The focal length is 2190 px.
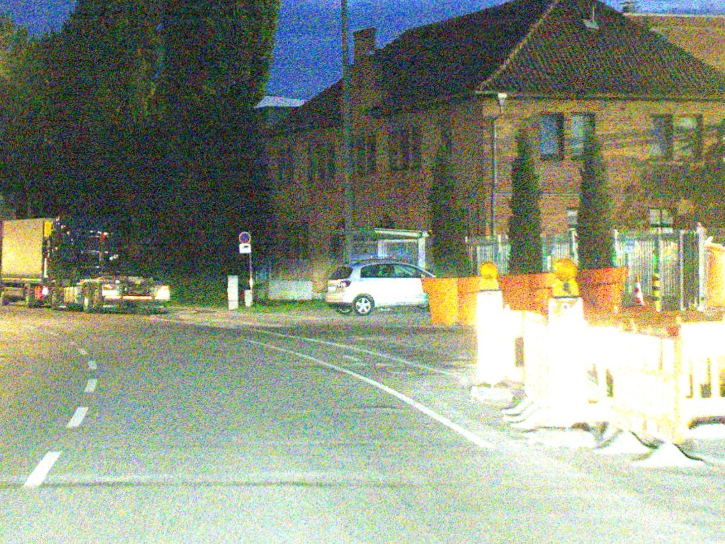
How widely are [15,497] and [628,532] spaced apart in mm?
4261

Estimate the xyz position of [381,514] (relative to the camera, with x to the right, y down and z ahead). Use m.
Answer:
(0.11, 1.48, 13.40)

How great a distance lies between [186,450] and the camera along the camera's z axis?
1805cm

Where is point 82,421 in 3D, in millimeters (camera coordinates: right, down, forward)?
(-2780, 1473, 21653)

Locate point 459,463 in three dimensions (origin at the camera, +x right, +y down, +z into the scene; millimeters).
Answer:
(767, 1493, 17259)

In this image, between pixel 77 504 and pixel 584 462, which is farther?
pixel 584 462

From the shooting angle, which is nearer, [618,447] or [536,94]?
[618,447]

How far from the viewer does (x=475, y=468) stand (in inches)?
665

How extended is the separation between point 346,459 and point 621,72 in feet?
183

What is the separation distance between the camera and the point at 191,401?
24773 mm

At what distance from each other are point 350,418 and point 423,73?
58.5 meters

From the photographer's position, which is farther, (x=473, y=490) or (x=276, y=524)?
(x=473, y=490)

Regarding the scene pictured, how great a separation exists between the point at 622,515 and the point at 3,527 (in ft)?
12.5

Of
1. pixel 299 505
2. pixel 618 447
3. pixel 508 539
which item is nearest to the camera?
pixel 508 539

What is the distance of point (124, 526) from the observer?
1274cm

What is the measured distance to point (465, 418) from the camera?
72.8 ft

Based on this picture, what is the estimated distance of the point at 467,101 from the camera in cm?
7263

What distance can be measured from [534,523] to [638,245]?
4535cm

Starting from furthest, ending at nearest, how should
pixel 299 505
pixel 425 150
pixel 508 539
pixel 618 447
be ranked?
pixel 425 150 > pixel 618 447 > pixel 299 505 > pixel 508 539

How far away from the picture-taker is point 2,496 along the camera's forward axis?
14639mm

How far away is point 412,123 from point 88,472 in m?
61.7

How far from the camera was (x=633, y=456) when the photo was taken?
18.3 metres

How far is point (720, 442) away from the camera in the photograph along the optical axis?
1934cm
